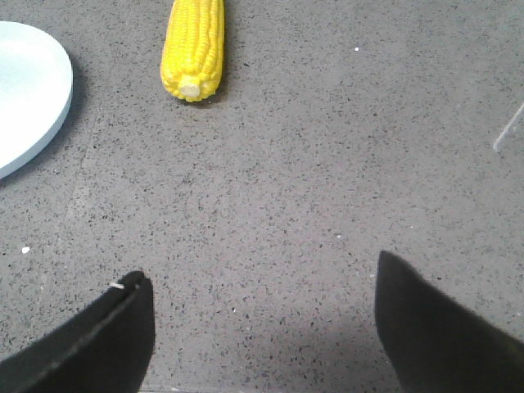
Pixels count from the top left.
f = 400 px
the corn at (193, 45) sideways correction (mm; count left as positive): +57
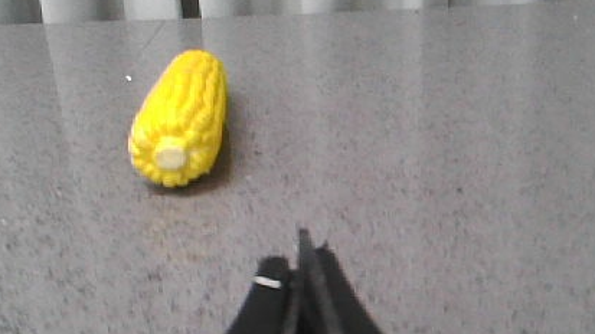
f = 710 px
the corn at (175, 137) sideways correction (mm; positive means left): +65
